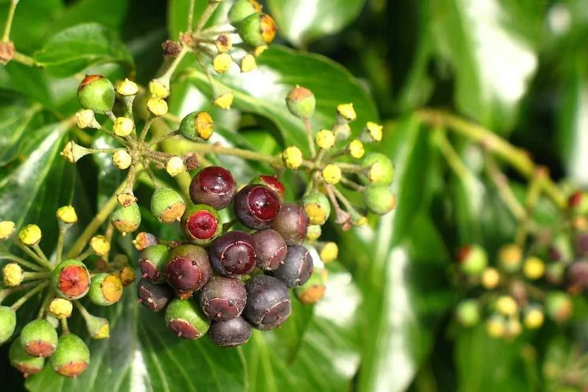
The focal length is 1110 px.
estimated 3D distance, the dark purple berry at <266, 302> to the small green fruit at <70, 356>	3.2 cm
the green unripe berry at <186, 319> distance from viewpoint	16.9 cm
